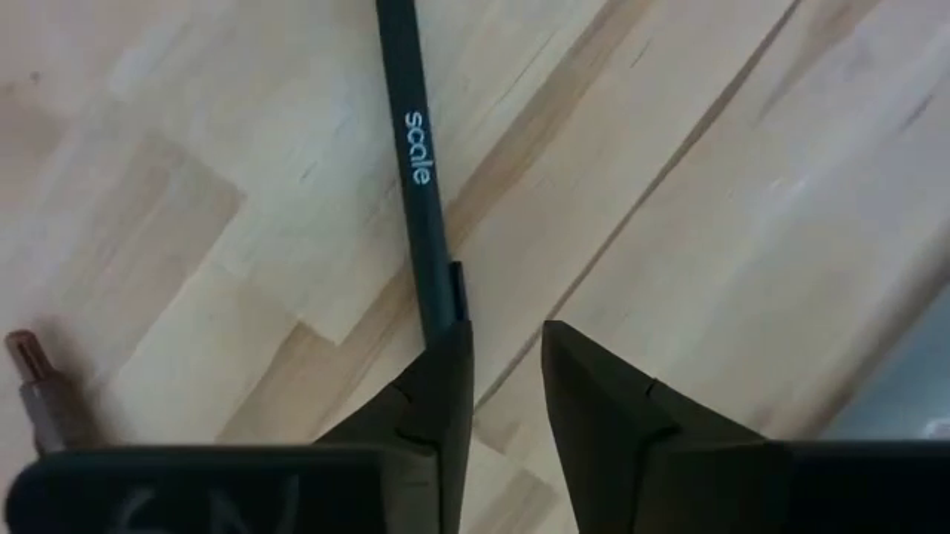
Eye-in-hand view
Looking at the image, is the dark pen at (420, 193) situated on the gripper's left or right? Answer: left
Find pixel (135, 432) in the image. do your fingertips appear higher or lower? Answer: higher
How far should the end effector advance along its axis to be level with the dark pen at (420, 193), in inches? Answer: 1.1 in
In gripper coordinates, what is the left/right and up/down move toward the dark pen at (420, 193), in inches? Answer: 0.9 in to the left / 1.1 in up
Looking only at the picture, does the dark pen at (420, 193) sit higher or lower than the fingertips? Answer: higher
